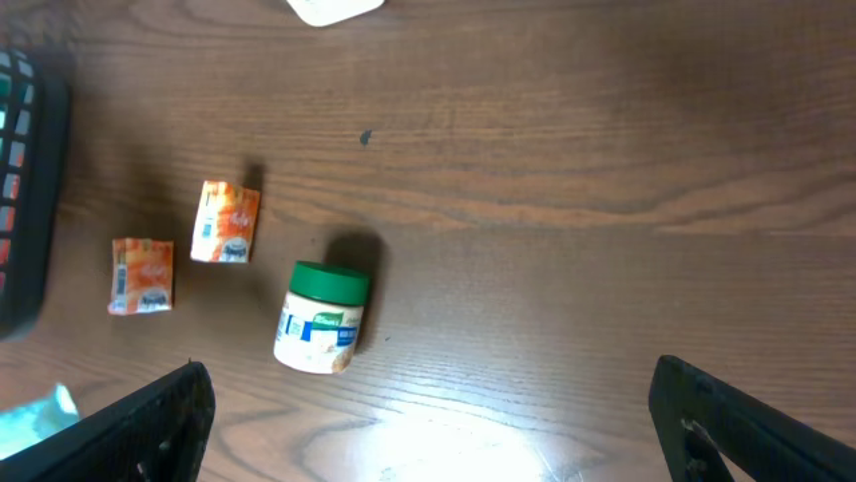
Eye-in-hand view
Q: Quick one: is the green-lidded jar under 0.1 meters wide?
A: Yes
